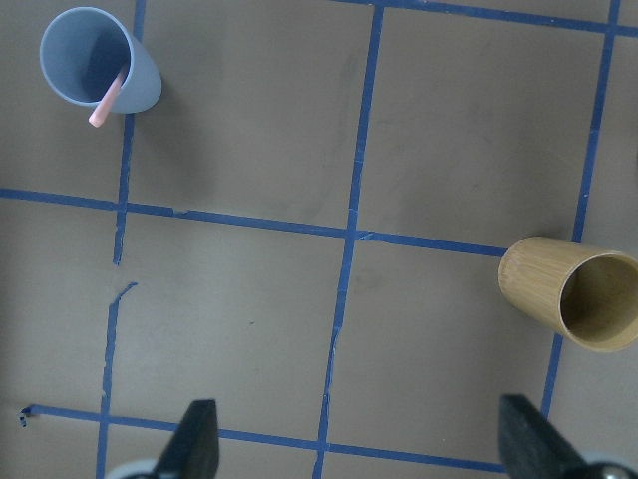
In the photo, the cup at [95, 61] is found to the left of the gripper.
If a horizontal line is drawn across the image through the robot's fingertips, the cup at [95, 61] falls above it.
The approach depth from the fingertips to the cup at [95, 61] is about 0.307 metres.
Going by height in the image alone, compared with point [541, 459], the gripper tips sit higher.
